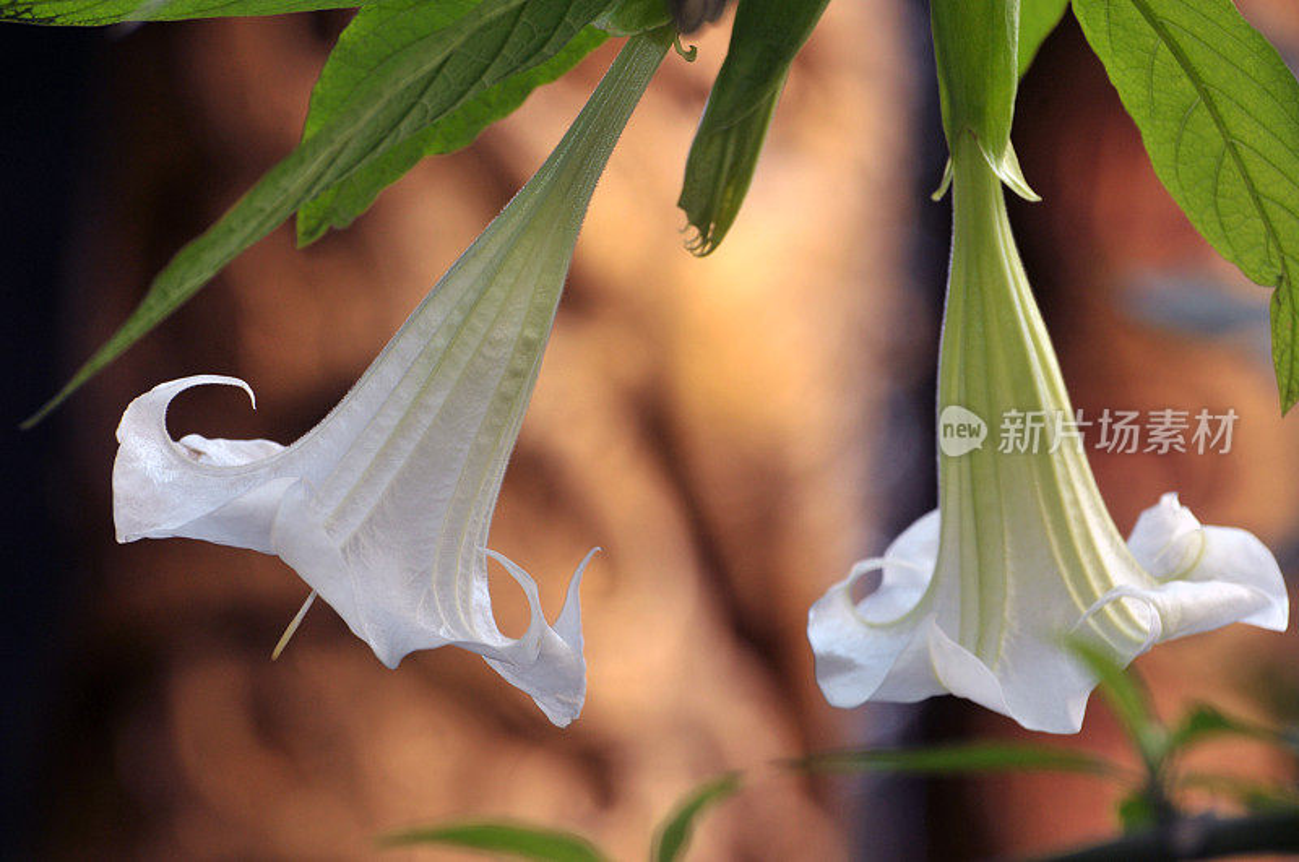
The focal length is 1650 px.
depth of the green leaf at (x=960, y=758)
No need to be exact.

about 416 millimetres

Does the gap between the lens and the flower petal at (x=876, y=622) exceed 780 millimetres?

no

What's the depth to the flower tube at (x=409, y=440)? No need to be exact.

about 501 millimetres

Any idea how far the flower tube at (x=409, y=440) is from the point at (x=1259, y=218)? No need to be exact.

about 264 millimetres

